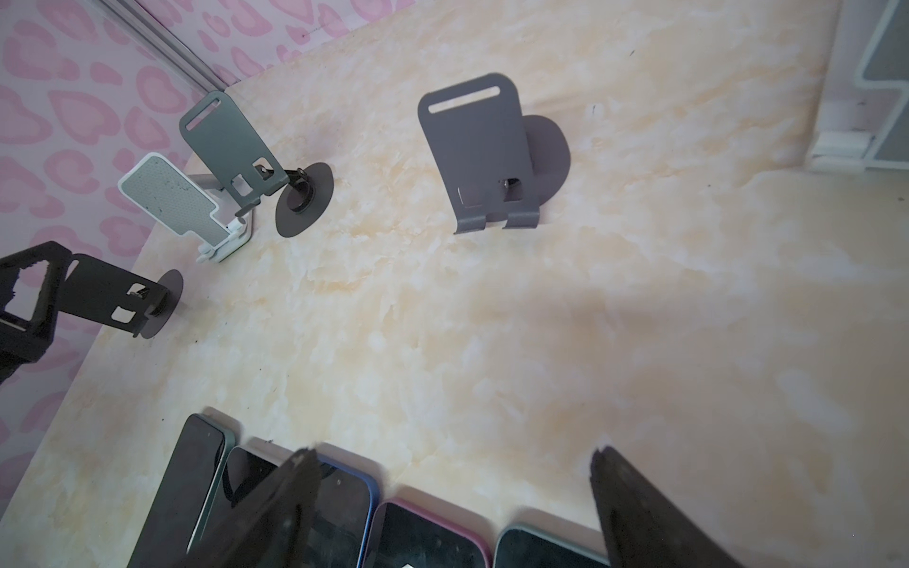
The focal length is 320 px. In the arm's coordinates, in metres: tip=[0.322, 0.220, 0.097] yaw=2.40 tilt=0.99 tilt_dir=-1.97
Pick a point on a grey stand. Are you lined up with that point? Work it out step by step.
Grey stand: pixel (500, 152)
Spot straight below the gripper: (525, 456)
Gap right in the image ≈ 0.015 m (measured in the arm's xy plane; from this camera angle, the point appears left of the landing spot)
Gap up in the image ≈ 0.145 m
Image right, in the arm's axes = (cos(yaw), sin(yaw)) = (cos(2.40), sin(2.40)) = (-0.737, 0.675)
Image up, in the arm's axes = (-sin(yaw), cos(yaw)) = (-0.675, -0.737)
Move = gap right · image right + gap up · image up = 0.015 · (-0.737, 0.675) + 0.145 · (-0.675, -0.737) = (-0.109, -0.097) m
Goal = tip + move = (0.322, 0.220) + (-0.109, -0.097) = (0.213, 0.123) m
Length of the move = √((-0.109)² + (-0.097)²) = 0.146 m
Lined up (within 0.02 m)? 0.146 ≥ 0.02, so no
